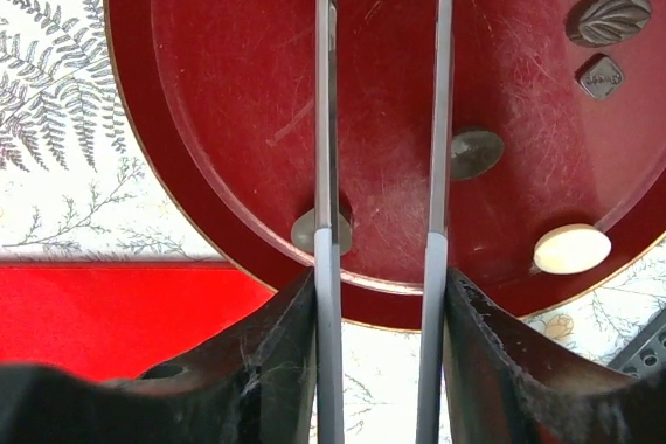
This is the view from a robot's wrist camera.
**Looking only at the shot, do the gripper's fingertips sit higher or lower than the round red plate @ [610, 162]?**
Lower

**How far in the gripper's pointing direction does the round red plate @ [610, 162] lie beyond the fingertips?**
11.2cm

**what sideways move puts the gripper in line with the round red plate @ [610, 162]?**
Right 12.1cm

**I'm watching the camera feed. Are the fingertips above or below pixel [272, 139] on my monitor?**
Below

